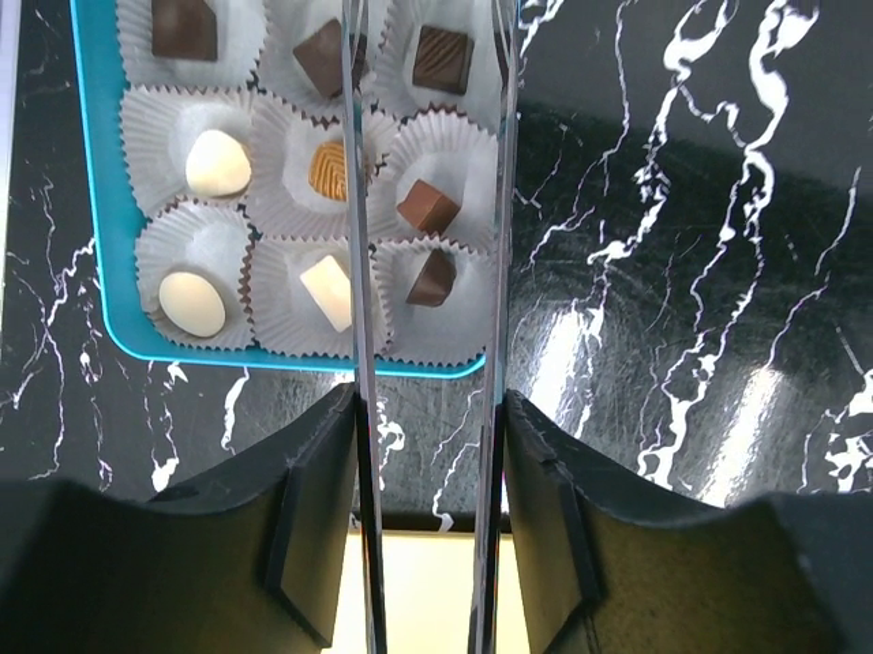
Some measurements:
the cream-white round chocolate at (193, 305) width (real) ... 0.03 m.
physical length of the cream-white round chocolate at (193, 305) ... 0.04 m.
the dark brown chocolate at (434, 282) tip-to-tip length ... 0.03 m.
